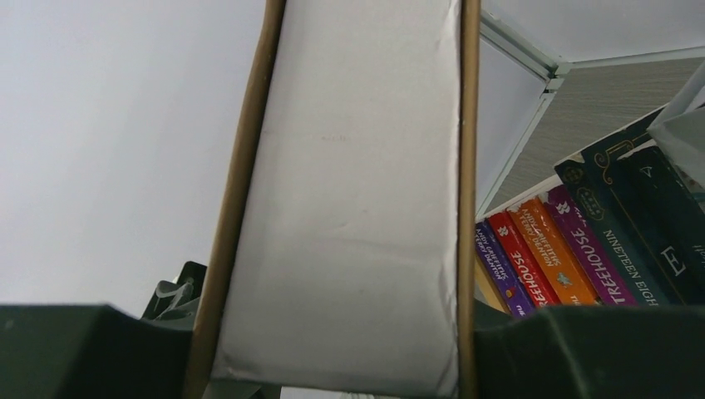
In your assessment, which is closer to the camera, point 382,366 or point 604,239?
point 382,366

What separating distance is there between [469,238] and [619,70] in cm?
59.3

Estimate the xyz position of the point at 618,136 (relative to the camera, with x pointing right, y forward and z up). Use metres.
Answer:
(0.145, 0.190, 0.036)

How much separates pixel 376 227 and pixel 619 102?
22.18 inches

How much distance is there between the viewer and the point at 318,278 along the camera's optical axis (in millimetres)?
93

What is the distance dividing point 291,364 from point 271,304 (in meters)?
0.016

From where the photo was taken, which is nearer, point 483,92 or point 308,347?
point 308,347

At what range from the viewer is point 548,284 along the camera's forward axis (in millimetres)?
229

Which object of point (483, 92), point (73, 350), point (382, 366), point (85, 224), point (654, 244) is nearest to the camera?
point (73, 350)

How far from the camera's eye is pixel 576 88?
580 millimetres

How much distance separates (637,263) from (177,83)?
0.625 meters

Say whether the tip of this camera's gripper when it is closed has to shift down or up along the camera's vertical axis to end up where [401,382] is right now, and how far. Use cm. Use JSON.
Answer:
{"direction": "down", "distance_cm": 2.6}

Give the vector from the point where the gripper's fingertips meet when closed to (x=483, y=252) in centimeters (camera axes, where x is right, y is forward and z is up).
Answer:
(10.1, 11.0, -1.7)

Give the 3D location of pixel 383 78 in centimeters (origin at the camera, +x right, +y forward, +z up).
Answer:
(1.0, 10.3, 3.6)

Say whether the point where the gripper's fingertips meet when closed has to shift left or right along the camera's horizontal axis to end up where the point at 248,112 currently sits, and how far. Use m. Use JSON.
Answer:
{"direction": "left", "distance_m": 0.025}

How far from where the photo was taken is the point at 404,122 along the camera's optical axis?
3.93 inches

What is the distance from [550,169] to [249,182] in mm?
574

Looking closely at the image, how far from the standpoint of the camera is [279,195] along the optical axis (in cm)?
9.6

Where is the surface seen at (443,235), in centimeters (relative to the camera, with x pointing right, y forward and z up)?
(2.5, 9.5, -0.8)

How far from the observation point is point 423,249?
0.094 m

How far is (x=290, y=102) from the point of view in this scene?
101mm

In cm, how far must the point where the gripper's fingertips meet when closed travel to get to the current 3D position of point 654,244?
15.5

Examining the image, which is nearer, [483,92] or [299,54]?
[299,54]

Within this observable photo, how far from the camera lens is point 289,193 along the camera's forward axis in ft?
0.316

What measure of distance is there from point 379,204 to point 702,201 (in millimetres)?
166

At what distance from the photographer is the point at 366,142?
9.9 cm

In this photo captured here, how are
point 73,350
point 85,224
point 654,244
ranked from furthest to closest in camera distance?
point 85,224
point 654,244
point 73,350
